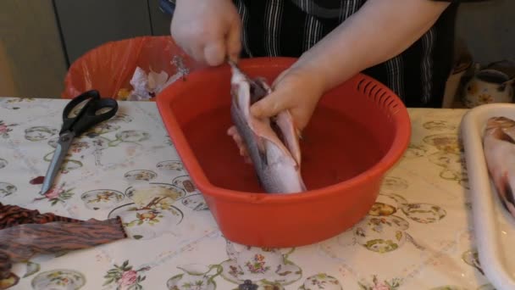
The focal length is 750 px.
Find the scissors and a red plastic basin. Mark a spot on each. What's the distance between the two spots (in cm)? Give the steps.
Scissors: at (78, 127), depth ≈ 118.1 cm
Red plastic basin: at (327, 157), depth ≈ 114.0 cm
Gap in the image plane ≈ 39.3 cm
Depth gap = 118.1 - 114.0 = 4.1 cm
Total distance = √(gap in the image plane² + depth gap²) = √(39.3² + 4.1²) = 39.5 cm
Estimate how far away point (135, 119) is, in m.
1.236
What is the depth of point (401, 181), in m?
1.078
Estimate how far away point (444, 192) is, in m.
1.053
